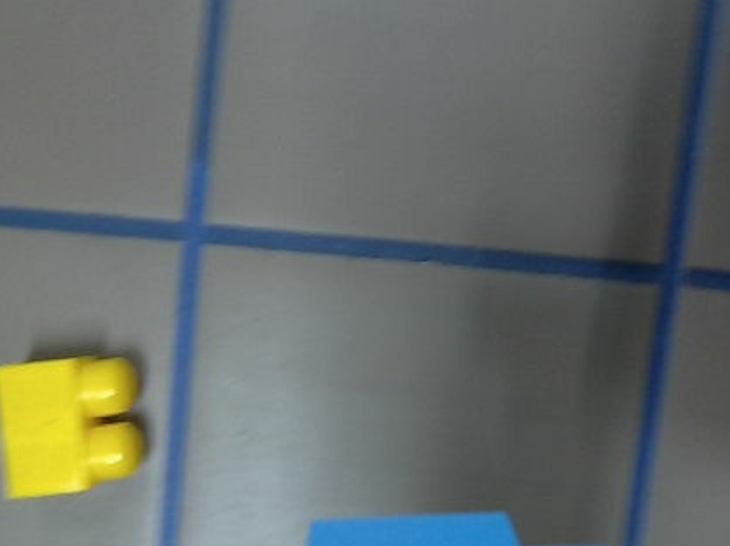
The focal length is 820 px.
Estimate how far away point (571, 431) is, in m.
0.420
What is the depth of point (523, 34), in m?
0.387
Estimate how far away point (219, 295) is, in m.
0.406
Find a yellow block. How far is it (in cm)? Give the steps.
Position in the image: (60, 438)
Endpoints: (62, 360), (77, 490)
Size in pixels = √((77 − 62)² + (490 − 360)²) = 131 px
Actual size ≈ 6.4 cm
Distance = focal length × actual size ÷ size in pixels = 820 × 6.4 ÷ 131 = 40.1 cm
